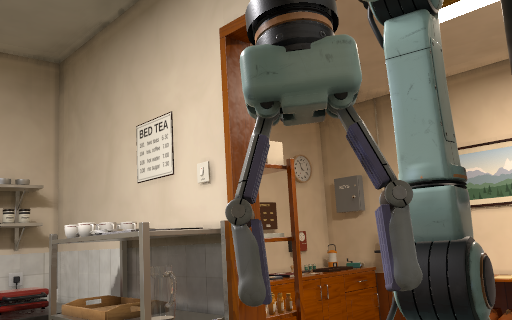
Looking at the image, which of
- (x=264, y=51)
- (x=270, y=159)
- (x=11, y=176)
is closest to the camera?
(x=264, y=51)

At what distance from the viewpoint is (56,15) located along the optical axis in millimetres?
2824

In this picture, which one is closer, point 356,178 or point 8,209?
point 8,209

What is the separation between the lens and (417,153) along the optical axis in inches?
17.97

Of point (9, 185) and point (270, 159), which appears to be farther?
point (9, 185)

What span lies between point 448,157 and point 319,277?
3918 millimetres

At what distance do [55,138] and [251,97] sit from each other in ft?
11.581

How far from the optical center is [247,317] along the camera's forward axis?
6.293ft

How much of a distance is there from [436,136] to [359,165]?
4679 millimetres

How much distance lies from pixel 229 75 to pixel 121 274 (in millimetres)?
1246

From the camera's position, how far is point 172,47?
240.9cm

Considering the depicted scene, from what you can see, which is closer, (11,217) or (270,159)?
(270,159)

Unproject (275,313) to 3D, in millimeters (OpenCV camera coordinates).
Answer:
(91, 717, 2270)

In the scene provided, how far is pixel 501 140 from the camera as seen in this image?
3.984 meters

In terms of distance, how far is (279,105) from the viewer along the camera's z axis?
0.223m

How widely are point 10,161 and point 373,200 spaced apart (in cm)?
328.7

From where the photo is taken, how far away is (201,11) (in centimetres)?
224.2

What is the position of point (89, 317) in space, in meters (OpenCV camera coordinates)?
(-0.706, 0.668, 2.061)

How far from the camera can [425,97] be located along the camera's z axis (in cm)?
45.5

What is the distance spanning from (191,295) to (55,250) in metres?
0.734

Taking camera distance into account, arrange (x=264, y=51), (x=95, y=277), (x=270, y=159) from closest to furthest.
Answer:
1. (x=264, y=51)
2. (x=270, y=159)
3. (x=95, y=277)

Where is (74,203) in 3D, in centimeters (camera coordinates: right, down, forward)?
(-118.9, 28.5, 318.2)

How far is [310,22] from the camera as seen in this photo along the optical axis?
0.731 ft
